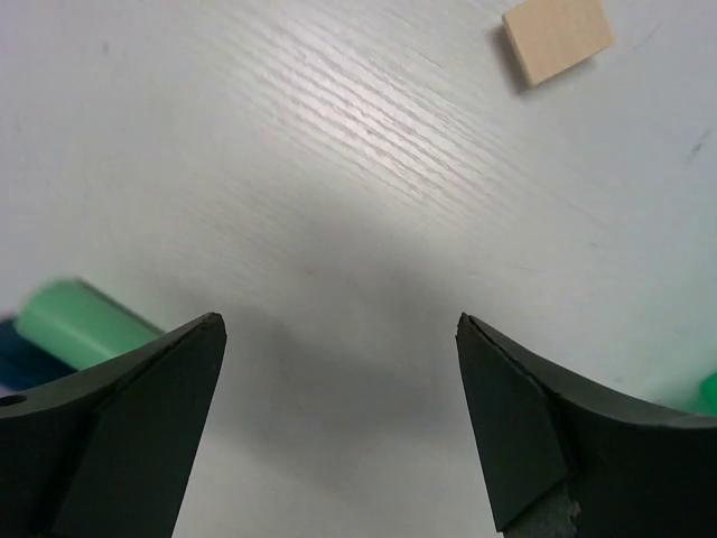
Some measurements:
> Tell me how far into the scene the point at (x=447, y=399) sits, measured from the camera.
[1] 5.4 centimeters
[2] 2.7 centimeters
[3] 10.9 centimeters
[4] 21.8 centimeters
[4] 21.8 centimeters
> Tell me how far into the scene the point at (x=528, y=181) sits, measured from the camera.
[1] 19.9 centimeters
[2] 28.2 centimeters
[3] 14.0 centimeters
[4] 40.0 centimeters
[1] 19.9 centimeters
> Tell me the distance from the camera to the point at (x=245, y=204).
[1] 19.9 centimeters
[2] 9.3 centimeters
[1] 19.9 centimeters
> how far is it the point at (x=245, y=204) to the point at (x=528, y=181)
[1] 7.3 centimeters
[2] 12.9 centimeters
[2] 12.9 centimeters
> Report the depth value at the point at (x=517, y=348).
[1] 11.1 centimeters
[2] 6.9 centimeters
[1] 11.1 centimeters
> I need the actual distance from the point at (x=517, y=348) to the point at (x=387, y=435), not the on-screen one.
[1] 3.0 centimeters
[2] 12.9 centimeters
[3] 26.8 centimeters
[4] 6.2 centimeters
[2] 12.9 centimeters
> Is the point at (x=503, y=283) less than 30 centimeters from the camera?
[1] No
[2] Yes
[2] Yes
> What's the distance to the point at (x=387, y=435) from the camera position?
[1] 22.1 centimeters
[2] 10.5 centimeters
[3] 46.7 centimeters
[1] 22.1 centimeters
